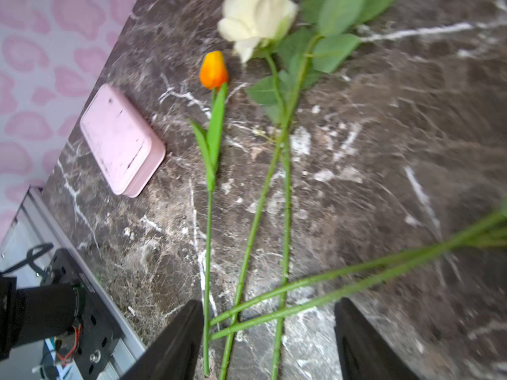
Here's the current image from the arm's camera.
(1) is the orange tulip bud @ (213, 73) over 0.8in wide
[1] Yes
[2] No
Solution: [1]
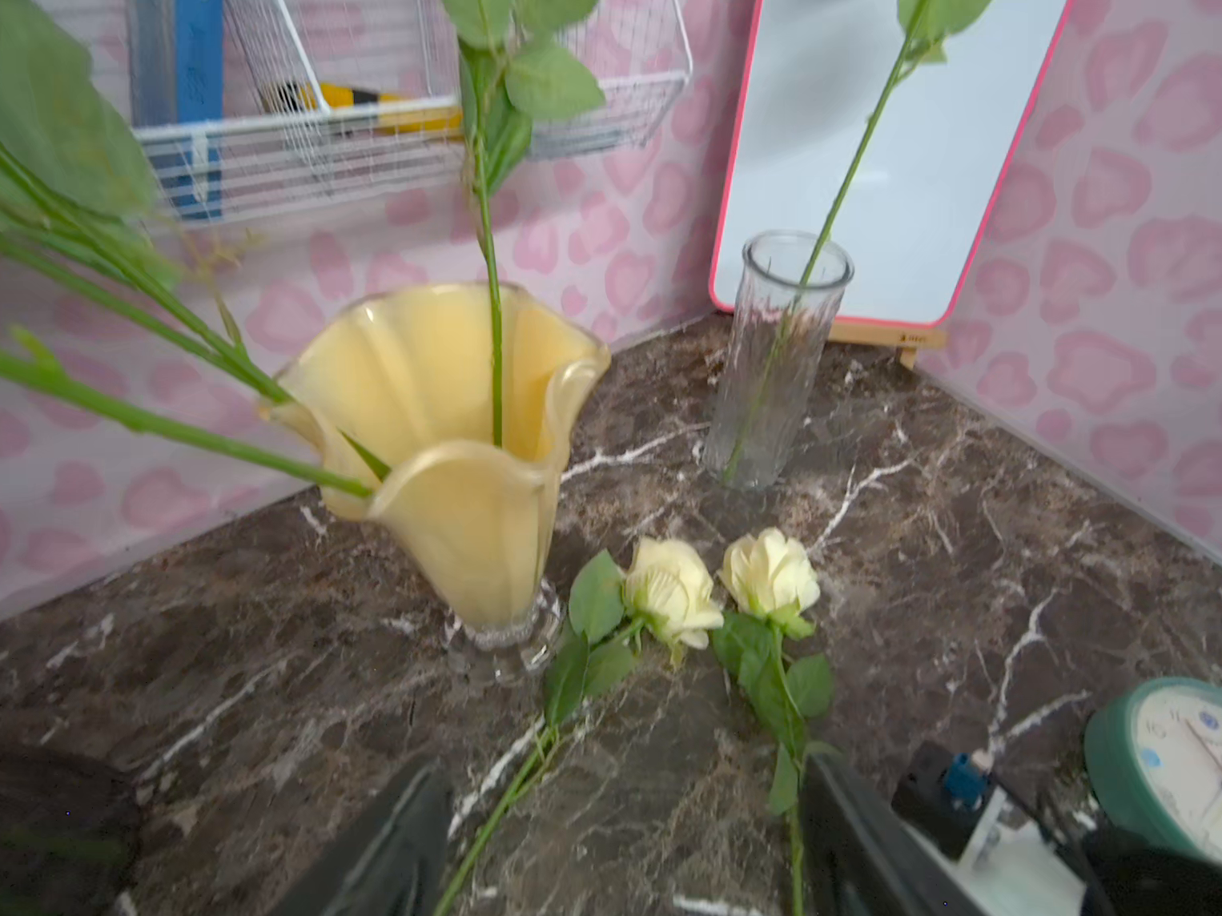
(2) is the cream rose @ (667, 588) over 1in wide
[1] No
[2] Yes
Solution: [2]
